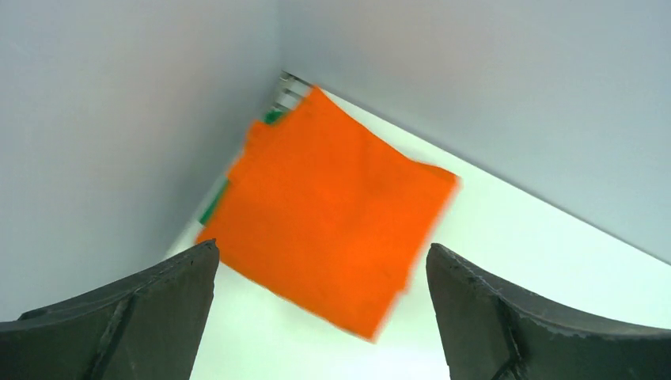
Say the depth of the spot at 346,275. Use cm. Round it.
38cm

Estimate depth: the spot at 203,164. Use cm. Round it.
45cm

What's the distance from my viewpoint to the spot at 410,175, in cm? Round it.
42cm

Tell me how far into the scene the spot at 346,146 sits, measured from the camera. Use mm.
421mm

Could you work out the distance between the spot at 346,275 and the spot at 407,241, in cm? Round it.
8cm

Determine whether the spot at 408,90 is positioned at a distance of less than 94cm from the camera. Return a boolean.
True

